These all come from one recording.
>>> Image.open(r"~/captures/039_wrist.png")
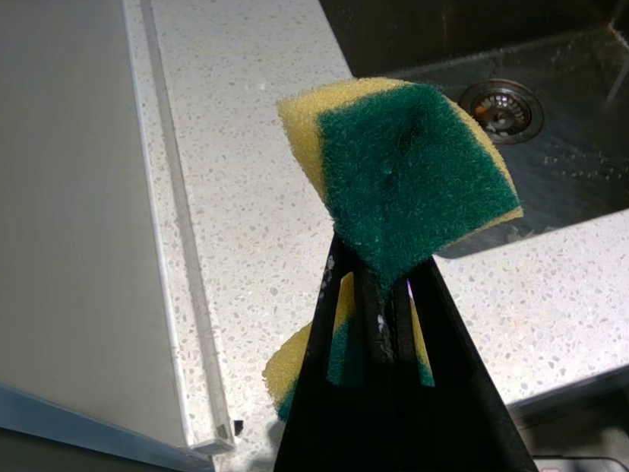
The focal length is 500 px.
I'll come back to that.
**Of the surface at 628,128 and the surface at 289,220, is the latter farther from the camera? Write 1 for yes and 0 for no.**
0

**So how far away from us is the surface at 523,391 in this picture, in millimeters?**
283 millimetres.

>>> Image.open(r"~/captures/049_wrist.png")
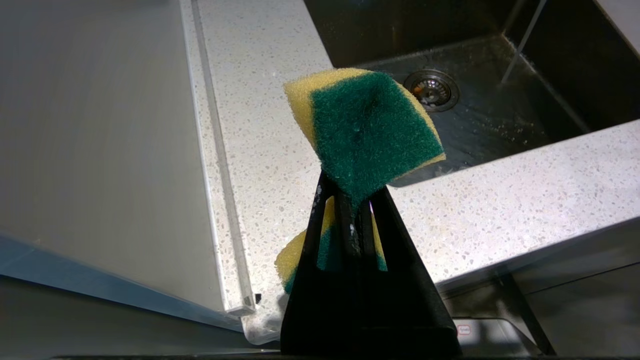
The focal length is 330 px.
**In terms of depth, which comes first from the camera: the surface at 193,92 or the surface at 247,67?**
The surface at 193,92.

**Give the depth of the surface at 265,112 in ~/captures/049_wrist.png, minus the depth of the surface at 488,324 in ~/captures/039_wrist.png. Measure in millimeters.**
84 millimetres.

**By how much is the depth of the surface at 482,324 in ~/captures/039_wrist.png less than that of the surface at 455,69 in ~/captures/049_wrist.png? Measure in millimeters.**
405 millimetres.

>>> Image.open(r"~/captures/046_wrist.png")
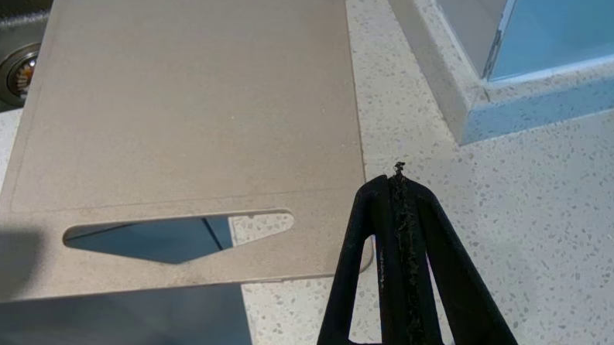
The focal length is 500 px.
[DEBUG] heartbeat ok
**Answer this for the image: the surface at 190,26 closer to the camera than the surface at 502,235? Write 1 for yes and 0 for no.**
0

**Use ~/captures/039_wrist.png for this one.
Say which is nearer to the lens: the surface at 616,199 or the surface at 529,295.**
The surface at 529,295.

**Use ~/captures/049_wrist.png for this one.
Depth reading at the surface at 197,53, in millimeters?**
375 millimetres.

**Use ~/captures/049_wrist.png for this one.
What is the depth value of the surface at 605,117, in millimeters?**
566 millimetres.

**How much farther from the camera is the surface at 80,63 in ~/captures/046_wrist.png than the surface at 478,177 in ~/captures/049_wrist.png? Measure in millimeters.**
103 millimetres.

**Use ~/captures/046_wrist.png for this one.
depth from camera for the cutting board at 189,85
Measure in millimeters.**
413 millimetres.

